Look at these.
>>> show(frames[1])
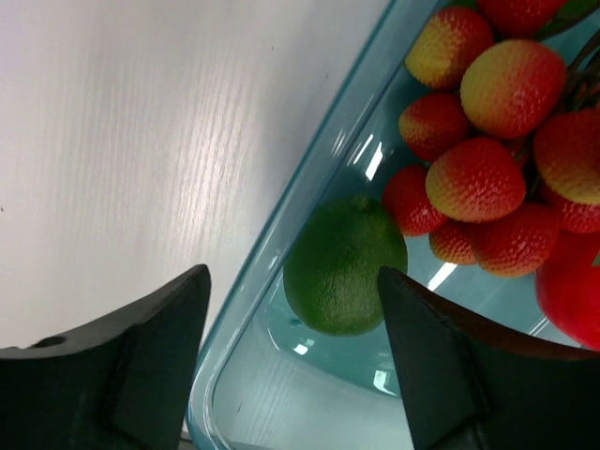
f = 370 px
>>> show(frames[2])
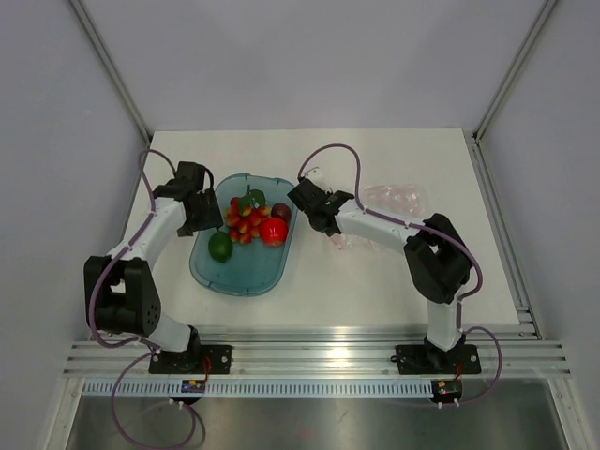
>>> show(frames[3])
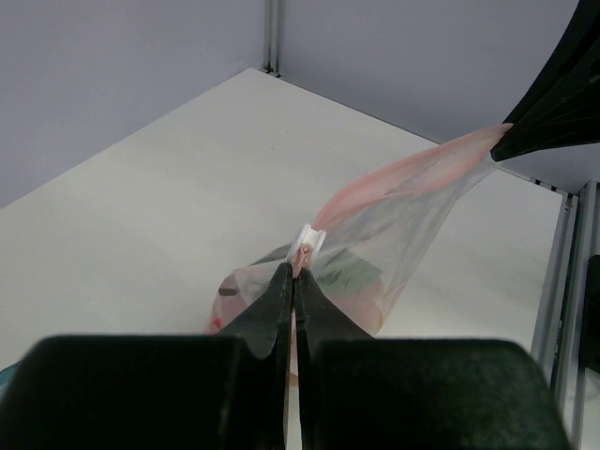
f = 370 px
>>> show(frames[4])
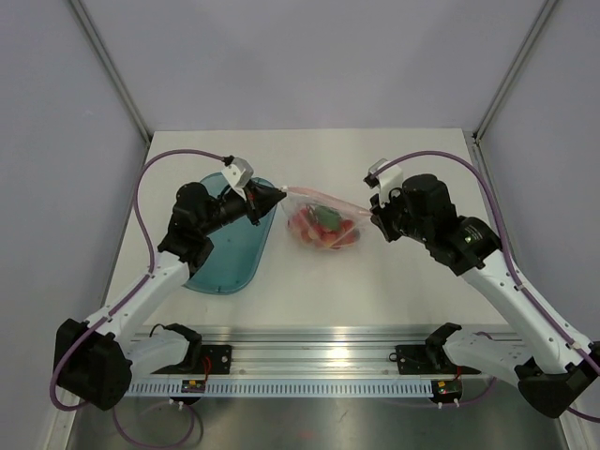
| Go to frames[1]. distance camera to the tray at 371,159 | 8.7 inches |
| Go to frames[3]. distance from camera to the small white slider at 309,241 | 5.4 inches |
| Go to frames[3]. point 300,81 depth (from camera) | 35.4 inches |
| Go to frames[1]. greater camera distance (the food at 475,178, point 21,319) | point 21,319 |
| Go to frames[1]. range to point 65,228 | 9.4 inches |
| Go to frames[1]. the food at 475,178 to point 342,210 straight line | 2.4 inches |
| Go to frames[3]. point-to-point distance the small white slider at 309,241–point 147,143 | 23.3 inches |
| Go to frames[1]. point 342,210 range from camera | 7.1 inches |
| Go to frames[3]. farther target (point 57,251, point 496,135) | point 57,251 |
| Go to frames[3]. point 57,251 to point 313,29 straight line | 26.3 inches |
